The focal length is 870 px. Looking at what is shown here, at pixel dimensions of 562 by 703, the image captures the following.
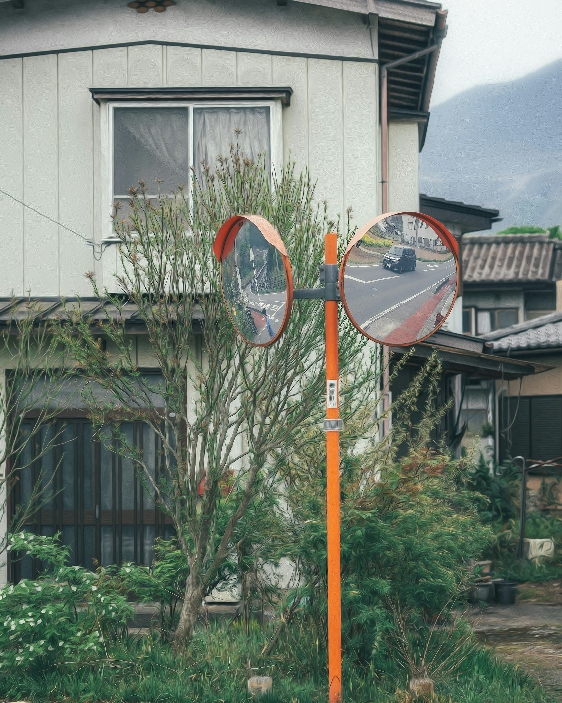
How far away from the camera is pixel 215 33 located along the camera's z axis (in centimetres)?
1102

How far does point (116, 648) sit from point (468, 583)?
3041mm

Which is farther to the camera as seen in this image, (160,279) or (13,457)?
(13,457)

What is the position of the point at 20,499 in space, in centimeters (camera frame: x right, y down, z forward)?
(-308, 176, 1043)

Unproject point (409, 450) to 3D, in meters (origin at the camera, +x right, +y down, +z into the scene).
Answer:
(1.14, 0.88, 7.63)

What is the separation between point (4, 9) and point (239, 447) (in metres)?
6.49

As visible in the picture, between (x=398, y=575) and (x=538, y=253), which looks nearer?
(x=398, y=575)

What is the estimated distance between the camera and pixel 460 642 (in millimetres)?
6715

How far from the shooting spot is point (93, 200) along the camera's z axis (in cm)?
1079

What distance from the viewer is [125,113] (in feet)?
35.1

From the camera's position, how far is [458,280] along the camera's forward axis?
6.19m

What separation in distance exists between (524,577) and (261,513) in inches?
253

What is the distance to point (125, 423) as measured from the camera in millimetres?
10118

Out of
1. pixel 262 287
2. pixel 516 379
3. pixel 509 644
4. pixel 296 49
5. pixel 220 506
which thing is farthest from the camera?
pixel 516 379

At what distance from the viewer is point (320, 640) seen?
21.6ft

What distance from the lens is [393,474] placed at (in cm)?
663

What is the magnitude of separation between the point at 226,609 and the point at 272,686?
3485 millimetres

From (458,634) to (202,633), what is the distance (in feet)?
6.72

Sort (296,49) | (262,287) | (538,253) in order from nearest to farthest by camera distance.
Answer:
(262,287), (296,49), (538,253)

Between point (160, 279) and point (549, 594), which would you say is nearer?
point (160, 279)

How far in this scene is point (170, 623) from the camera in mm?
7380

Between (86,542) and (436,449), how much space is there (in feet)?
14.0

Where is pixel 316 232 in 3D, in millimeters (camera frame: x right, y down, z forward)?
(287, -950, 6918)
